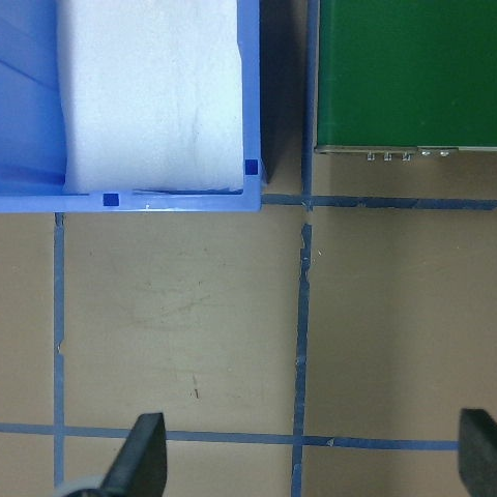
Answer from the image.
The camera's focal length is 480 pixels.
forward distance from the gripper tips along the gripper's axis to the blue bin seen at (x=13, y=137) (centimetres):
21
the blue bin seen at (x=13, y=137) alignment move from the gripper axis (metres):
left by 0.21, up by 0.12
